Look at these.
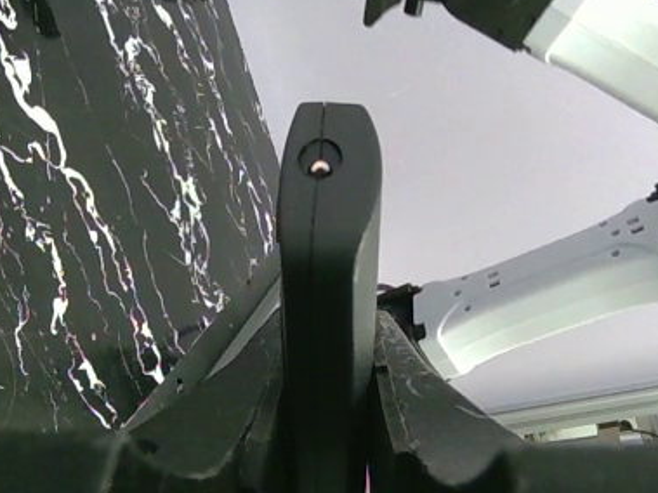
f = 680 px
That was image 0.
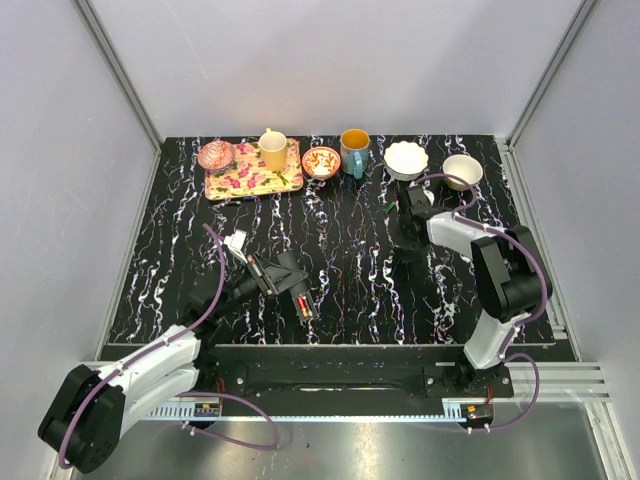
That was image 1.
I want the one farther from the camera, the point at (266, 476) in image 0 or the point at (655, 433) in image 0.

Measured from the camera, the farther of the point at (266, 476) in image 0 and the point at (655, 433) in image 0 is the point at (655, 433) in image 0.

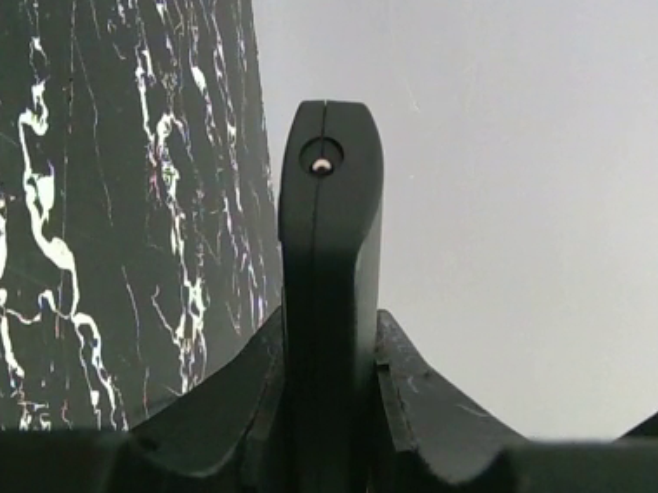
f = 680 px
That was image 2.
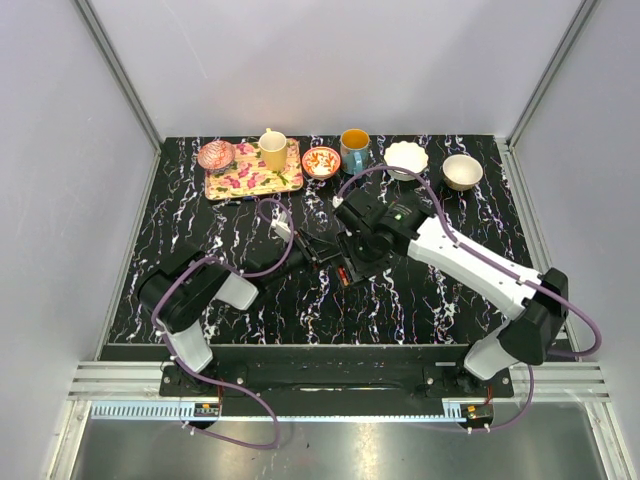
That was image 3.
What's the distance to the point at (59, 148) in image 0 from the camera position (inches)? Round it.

The camera's distance to the point at (59, 148) in image 0 comes out to 15 inches.

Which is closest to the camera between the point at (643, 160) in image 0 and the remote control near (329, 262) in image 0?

Of the point at (643, 160) in image 0 and the remote control near (329, 262) in image 0, the camera is closer to the remote control near (329, 262) in image 0.

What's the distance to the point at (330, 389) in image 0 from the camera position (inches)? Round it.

The photo places the point at (330, 389) in image 0 at a depth of 4 inches.

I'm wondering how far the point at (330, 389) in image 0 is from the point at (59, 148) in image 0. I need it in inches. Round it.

The Euclidean distance from the point at (59, 148) in image 0 to the point at (330, 389) in image 0 measures 13 inches.

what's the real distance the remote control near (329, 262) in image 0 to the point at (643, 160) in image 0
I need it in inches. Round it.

Between the remote control near (329, 262) in image 0 and the point at (643, 160) in image 0, the distance is 31 inches.

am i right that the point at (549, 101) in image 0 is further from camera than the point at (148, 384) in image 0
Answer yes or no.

Yes.

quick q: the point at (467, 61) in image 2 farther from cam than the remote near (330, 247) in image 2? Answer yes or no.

Yes.

